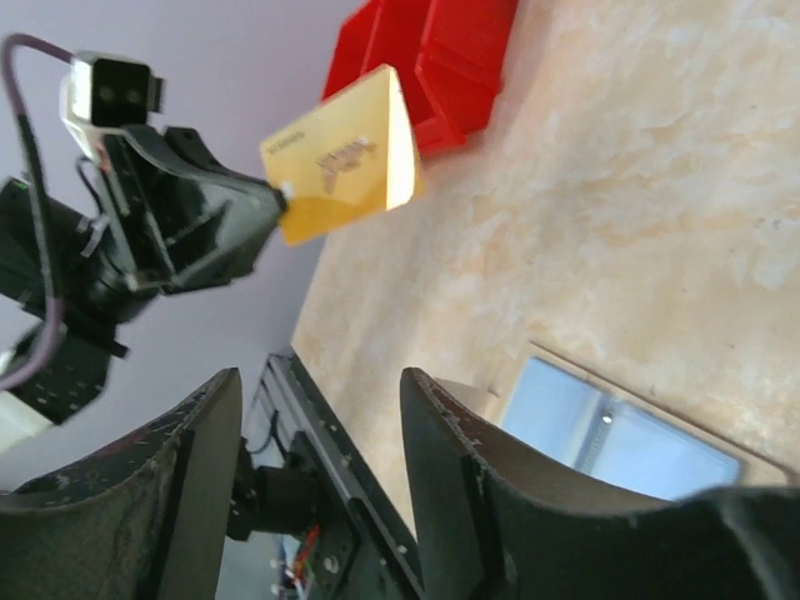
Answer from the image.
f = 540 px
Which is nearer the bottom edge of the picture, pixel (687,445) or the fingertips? Pixel (687,445).
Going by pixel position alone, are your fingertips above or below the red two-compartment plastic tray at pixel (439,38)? Below.
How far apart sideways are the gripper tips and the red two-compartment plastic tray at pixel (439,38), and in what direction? Right by 0.084 metres.
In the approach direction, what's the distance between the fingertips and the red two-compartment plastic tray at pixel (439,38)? 0.336 metres.
